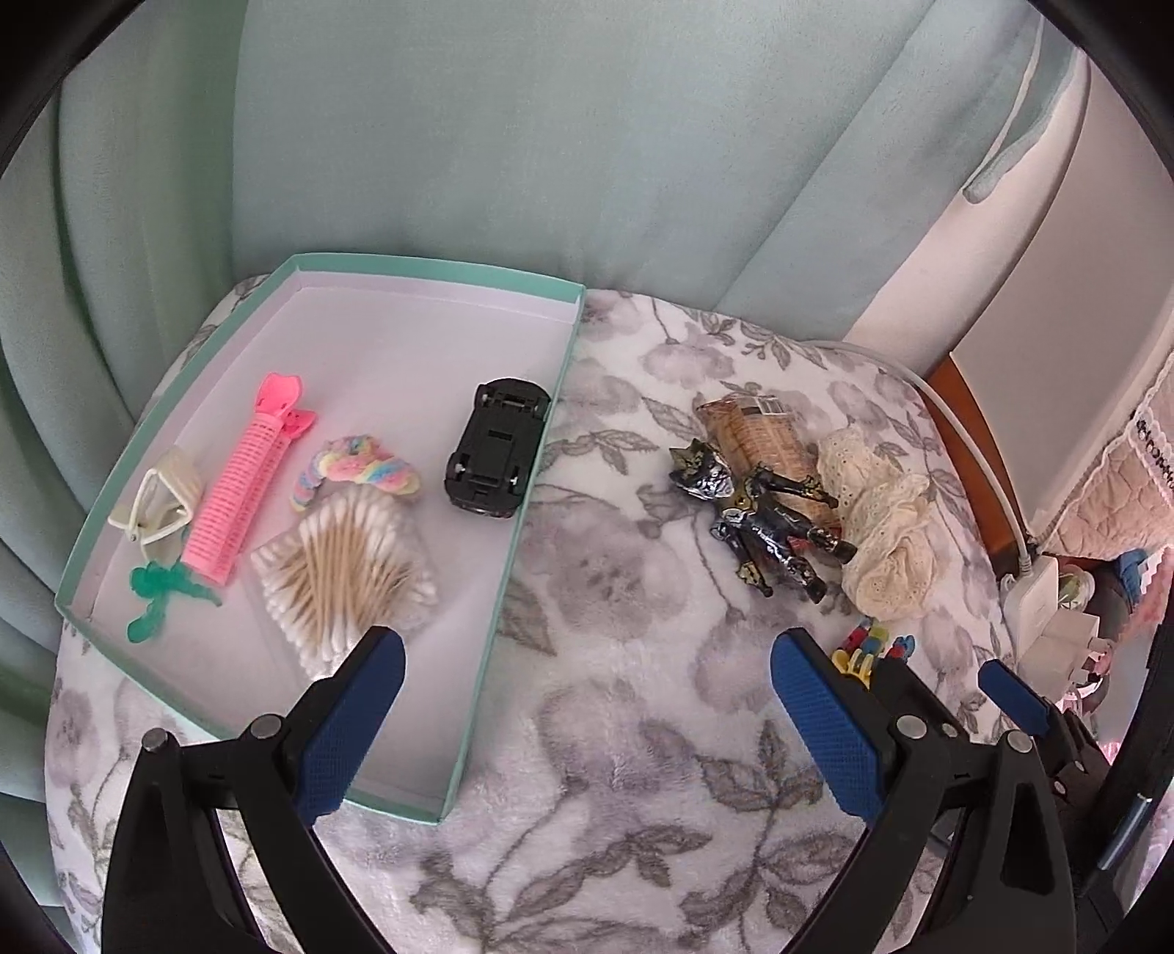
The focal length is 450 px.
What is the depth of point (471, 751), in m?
0.15
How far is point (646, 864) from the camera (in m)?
0.13
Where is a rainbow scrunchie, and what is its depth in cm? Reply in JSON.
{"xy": [360, 470], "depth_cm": 15.1}
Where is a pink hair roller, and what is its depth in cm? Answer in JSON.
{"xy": [235, 485], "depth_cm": 15.8}
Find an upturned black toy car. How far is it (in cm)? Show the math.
Position in the image: (496, 456)
Edges: (461, 436), (535, 457)
Span in pixels = sqrt((535 - 461)^2 + (457 - 436)^2) = 77 px
Actual span ≈ 3.4 cm
Distance from the camera = focal length * actual span / span in pixels = 450 * 3.4 / 77 = 19.9 cm
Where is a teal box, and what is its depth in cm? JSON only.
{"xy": [441, 270], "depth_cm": 26.5}
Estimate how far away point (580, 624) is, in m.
0.18
